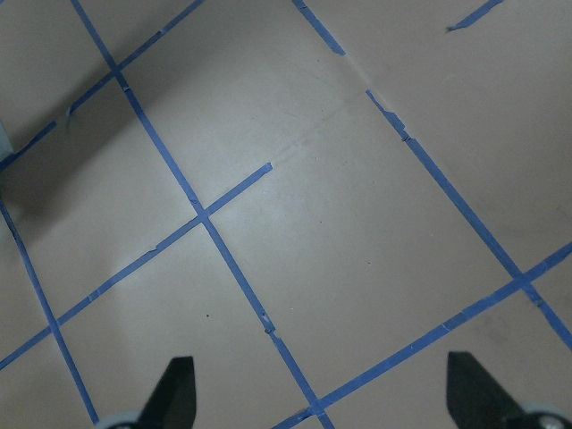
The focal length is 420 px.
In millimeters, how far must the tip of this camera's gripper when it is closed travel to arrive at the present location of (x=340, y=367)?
293

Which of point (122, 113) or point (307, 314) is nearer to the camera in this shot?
point (307, 314)

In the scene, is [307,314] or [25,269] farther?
[25,269]

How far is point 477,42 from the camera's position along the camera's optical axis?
1.413ft

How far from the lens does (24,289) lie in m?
0.55

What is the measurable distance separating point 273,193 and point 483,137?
227mm

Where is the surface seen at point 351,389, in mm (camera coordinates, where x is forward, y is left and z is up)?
(427, -66, -179)

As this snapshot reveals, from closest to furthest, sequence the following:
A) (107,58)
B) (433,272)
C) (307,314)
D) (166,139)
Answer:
(433,272) < (307,314) < (166,139) < (107,58)

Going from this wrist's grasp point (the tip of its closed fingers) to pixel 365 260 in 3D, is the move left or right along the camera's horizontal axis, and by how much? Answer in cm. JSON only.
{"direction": "right", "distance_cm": 7.0}

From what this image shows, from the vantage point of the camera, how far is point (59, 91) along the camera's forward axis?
572 mm

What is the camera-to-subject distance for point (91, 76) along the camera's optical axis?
0.56m

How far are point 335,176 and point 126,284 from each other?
288 mm

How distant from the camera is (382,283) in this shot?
1.412ft

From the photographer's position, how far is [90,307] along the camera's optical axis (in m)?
0.52

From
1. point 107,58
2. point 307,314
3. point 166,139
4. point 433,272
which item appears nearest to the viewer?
point 433,272

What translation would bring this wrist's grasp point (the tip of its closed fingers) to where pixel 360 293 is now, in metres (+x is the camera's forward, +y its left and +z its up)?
(0.275, -0.065, -0.024)

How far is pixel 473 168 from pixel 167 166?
34.9 cm

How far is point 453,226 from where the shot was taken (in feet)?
1.37

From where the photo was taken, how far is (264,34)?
1.632 feet

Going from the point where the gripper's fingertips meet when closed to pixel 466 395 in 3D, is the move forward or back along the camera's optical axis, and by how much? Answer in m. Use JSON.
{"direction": "back", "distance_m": 0.032}

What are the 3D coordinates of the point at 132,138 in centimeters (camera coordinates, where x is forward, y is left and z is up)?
(53.2, 19.8, 9.9)

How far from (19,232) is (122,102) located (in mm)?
231

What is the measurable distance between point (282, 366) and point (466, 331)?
7.57 inches

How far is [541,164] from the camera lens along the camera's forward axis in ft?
1.32

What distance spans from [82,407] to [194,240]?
252 mm

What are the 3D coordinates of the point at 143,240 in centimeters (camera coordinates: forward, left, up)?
(51.2, 17.7, -3.1)

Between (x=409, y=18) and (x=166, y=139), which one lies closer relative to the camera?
(x=409, y=18)
